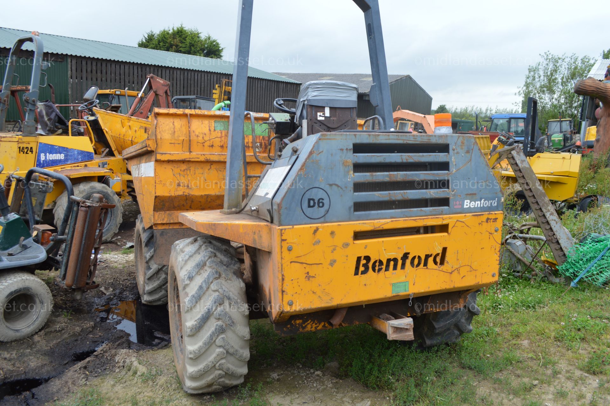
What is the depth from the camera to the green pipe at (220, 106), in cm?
573.8
